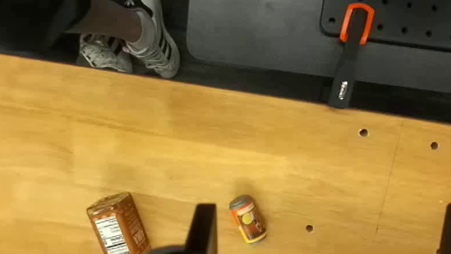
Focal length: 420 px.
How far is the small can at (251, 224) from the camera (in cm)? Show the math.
Actual span ≈ 5.7 cm
Edge pixels: (238, 197), (259, 240)
Span in pixels = √((259 - 238)² + (240 - 197)²) = 48 px
Depth = focal length · actual span / span in pixels = 420 · 5.7 / 48 = 49.9 cm
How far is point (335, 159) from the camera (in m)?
0.496
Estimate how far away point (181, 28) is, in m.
1.225
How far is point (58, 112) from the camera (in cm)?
51.6
